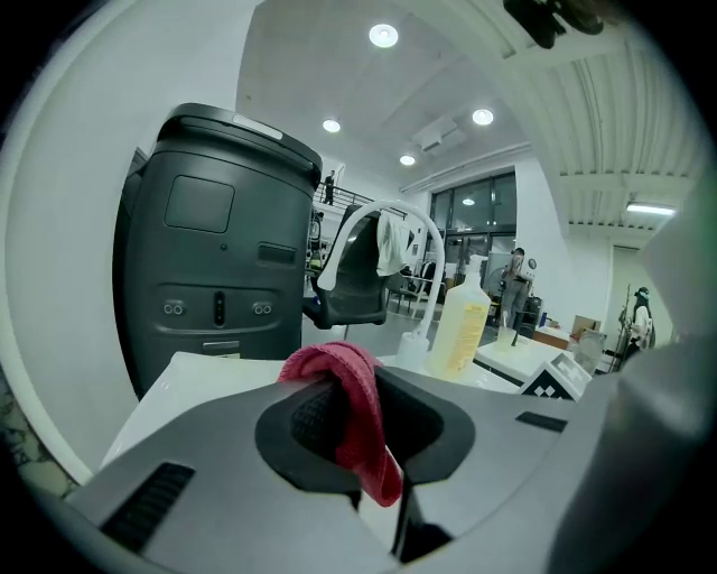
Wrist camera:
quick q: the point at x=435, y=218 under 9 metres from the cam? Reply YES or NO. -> YES
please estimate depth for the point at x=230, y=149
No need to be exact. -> About 0.3 metres
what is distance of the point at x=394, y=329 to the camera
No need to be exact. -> About 2.5 metres
